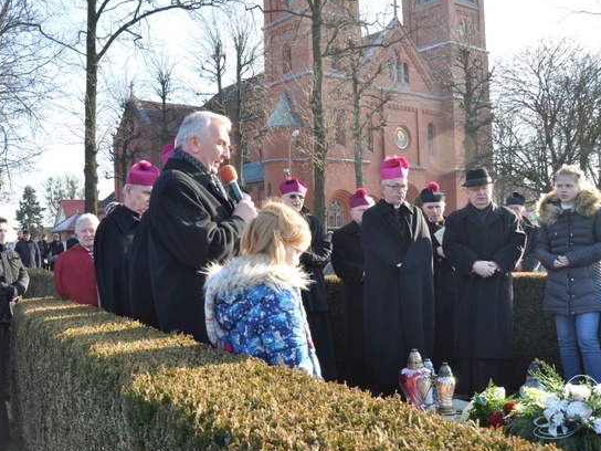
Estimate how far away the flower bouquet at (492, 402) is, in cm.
367.6
